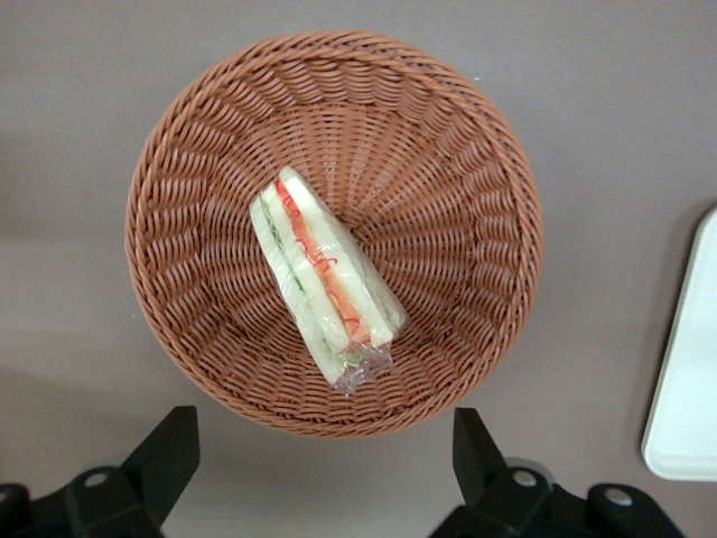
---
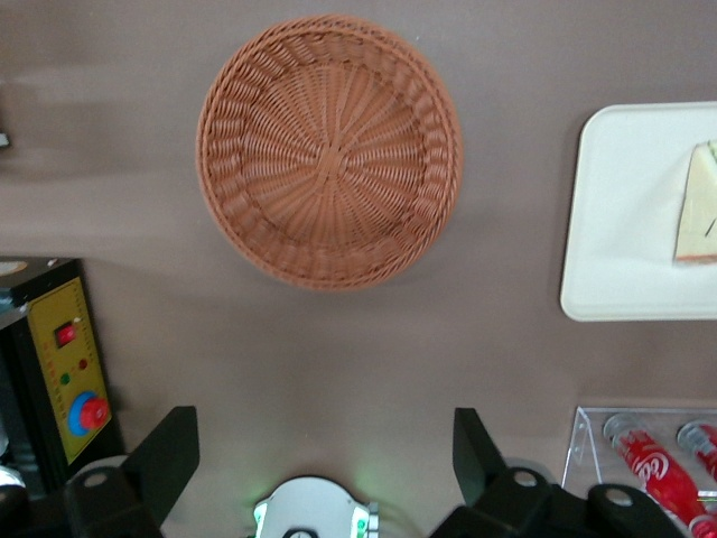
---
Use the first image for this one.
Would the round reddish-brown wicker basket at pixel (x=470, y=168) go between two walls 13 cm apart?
No
